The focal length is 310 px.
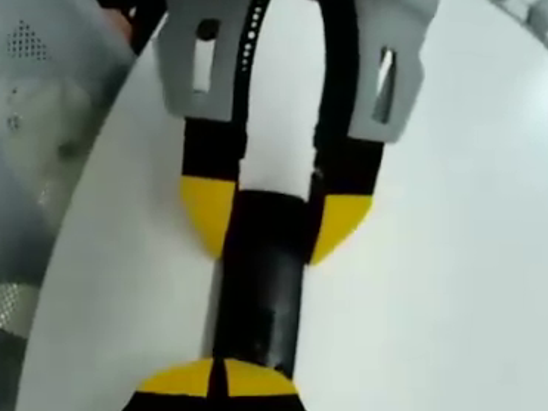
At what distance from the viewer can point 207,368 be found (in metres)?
0.096

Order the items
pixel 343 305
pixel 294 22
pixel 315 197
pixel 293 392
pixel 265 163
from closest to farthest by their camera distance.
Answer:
1. pixel 293 392
2. pixel 315 197
3. pixel 343 305
4. pixel 265 163
5. pixel 294 22

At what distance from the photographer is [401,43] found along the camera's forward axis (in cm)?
8.9

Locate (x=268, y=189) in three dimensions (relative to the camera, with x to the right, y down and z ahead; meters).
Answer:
(-0.003, -0.008, 0.169)

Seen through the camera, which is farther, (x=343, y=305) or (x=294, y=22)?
(x=294, y=22)

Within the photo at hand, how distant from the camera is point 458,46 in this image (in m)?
0.291

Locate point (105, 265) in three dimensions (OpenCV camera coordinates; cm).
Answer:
(-8.2, 3.0, 13.6)

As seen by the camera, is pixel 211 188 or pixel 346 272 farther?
pixel 346 272

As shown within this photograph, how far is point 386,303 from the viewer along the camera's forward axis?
159 mm

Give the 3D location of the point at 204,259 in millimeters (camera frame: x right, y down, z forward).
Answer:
(-33, 27, 148)

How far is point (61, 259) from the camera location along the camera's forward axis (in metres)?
0.132

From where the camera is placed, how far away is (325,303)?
0.501 feet

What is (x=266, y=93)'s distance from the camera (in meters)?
0.195

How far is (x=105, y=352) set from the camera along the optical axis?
0.121m

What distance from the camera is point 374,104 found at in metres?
0.101

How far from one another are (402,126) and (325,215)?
46mm

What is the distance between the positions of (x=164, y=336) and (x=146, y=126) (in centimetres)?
11.9

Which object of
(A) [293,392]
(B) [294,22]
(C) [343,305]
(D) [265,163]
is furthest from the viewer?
(B) [294,22]

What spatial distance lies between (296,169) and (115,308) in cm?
12.2

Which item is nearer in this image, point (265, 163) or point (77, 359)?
point (77, 359)

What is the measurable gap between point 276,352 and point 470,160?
208 millimetres

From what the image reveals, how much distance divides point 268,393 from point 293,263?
71mm

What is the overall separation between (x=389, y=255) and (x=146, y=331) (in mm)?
135
